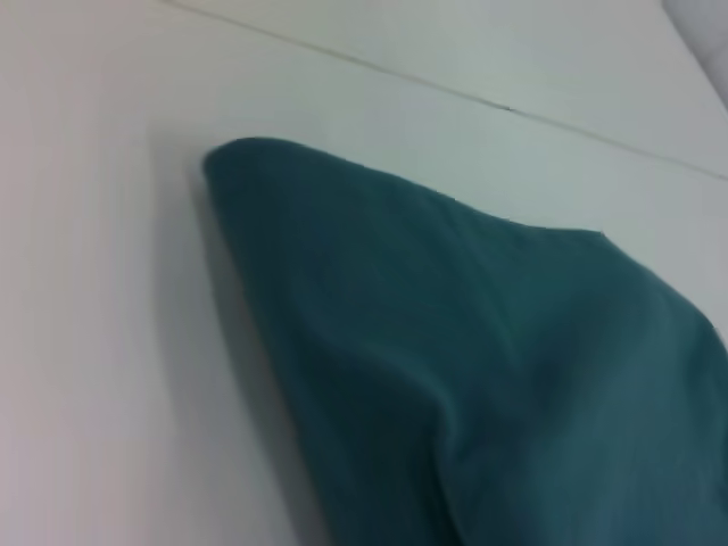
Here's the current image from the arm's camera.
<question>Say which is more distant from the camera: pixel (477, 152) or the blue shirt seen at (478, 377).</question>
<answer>pixel (477, 152)</answer>
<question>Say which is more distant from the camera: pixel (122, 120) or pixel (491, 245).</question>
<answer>pixel (491, 245)</answer>
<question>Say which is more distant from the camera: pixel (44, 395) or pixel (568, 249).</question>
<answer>pixel (568, 249)</answer>
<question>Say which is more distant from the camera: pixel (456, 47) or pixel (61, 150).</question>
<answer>pixel (456, 47)</answer>
